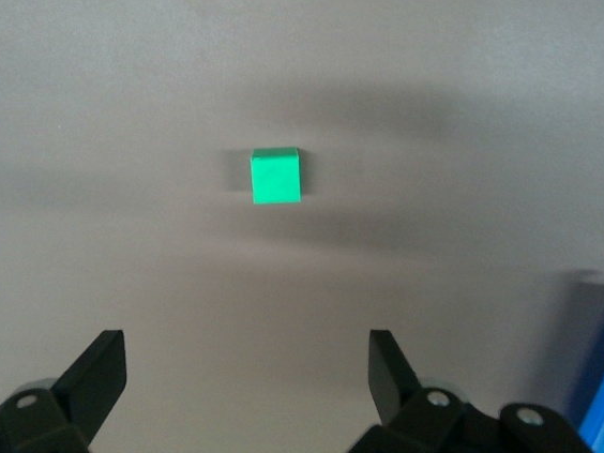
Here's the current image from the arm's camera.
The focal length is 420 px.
In a straight line, how far is the green cube near 274,166 from the fingertips?
15.4 centimeters.
